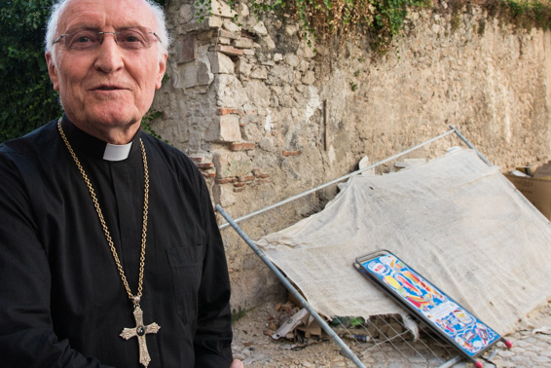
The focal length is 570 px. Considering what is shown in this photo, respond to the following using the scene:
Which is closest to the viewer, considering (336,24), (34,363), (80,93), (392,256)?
(34,363)

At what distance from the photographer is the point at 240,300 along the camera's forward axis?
206 inches

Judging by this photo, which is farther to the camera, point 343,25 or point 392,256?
point 343,25

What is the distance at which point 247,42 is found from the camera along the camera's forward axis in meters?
5.12

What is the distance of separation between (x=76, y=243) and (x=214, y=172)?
3.70 metres

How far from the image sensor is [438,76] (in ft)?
25.5

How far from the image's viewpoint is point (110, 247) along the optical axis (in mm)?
1317

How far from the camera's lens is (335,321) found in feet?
15.8

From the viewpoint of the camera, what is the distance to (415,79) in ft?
23.9

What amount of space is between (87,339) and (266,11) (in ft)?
14.8

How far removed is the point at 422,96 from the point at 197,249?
6.39m

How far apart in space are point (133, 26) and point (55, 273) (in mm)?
626

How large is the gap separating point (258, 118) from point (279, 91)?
0.40m

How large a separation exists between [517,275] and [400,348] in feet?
4.65

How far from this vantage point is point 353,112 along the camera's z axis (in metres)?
6.32

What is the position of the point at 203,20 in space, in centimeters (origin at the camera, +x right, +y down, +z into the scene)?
(-62, -141, 482)

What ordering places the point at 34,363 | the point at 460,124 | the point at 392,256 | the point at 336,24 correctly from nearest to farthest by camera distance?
the point at 34,363 < the point at 392,256 < the point at 336,24 < the point at 460,124

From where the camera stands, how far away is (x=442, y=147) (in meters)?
7.83

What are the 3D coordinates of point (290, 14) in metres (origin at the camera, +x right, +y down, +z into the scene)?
(0.14, -1.65, 5.51)

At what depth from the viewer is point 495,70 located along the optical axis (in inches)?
371

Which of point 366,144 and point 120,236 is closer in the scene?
point 120,236

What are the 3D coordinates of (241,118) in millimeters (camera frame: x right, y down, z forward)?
(-311, -594, 5122)
